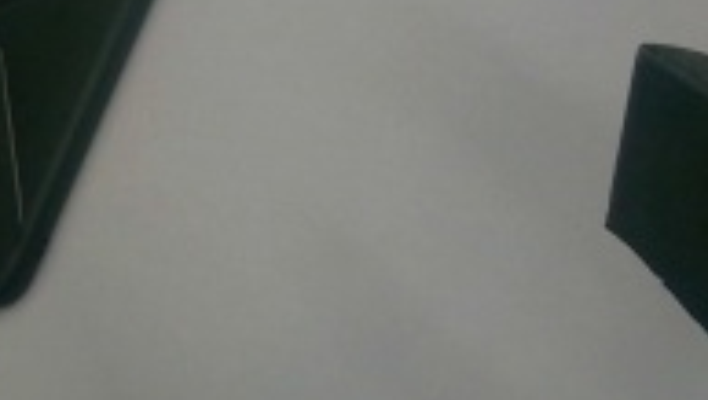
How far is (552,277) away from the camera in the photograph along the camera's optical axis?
212 millimetres

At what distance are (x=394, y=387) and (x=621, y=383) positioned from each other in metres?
0.053

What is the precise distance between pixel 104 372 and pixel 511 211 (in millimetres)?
122

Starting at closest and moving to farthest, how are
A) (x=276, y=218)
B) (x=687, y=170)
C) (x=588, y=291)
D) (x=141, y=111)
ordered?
(x=687, y=170), (x=588, y=291), (x=276, y=218), (x=141, y=111)

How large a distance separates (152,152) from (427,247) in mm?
93

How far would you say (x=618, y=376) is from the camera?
20.1cm

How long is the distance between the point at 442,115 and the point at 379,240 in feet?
0.135

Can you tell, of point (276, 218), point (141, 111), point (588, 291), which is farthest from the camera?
point (141, 111)

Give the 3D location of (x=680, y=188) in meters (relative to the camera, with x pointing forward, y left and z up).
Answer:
(0.095, -0.036, 0.002)

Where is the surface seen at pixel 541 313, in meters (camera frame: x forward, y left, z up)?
(0.209, -0.045, -0.028)

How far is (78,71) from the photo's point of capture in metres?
0.255

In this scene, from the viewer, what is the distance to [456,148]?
9.06 inches

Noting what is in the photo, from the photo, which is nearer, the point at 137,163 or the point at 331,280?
the point at 331,280

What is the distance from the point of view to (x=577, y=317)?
0.208 meters

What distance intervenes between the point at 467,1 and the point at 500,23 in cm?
1.3

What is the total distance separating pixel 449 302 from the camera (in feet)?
0.705

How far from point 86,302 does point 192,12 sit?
10.4 centimetres

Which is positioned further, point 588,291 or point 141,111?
point 141,111

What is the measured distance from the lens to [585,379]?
0.202 metres

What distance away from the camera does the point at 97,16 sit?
26.3 cm

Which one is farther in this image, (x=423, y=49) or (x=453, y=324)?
(x=423, y=49)

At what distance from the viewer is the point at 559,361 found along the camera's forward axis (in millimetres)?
205

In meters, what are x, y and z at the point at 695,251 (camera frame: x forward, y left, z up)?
(0.094, -0.037, -0.005)
